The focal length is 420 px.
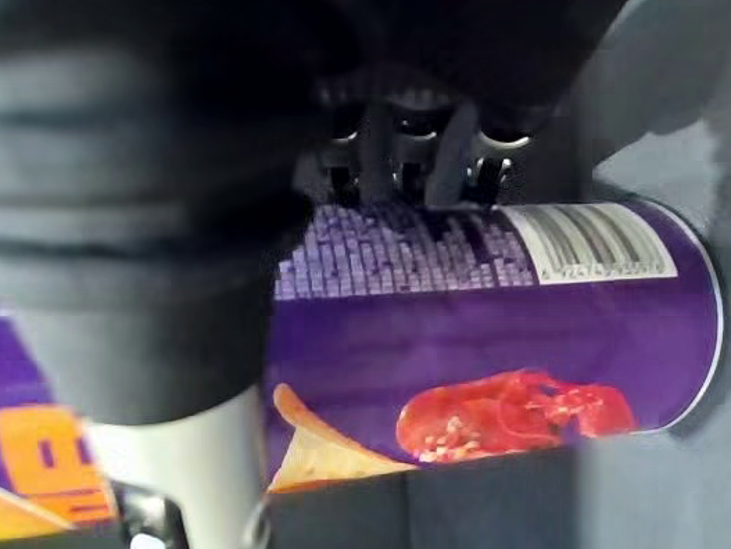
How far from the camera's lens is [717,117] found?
13.1 centimetres

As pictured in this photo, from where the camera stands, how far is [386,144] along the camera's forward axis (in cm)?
11.7

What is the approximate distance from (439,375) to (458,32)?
0.228ft

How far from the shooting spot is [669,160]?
143mm

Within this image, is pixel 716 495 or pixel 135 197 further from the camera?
pixel 716 495

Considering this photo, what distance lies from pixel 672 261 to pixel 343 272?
0.10 meters

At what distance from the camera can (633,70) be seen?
152mm

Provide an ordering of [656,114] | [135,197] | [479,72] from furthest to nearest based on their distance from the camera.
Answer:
[656,114]
[479,72]
[135,197]

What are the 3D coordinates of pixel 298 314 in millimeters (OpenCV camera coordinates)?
(-15, 9, 93)

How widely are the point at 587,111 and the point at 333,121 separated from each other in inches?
4.65

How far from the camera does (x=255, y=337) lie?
64 millimetres

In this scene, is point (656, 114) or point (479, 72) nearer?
point (479, 72)

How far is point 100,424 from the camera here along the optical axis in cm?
6.0

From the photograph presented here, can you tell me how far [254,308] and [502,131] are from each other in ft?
0.22

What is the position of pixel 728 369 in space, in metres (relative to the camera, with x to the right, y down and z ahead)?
(0.107, 0.028, 0.129)

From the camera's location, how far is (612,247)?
0.402 ft

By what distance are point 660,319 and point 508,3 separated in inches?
3.75

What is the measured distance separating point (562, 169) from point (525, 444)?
0.371 feet

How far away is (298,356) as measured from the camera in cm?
9.2

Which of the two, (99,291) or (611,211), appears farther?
(611,211)

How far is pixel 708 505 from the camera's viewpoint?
5.36 inches

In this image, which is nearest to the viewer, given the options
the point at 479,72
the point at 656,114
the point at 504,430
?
the point at 479,72

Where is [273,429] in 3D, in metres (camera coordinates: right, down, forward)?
(-0.021, 0.035, 0.092)
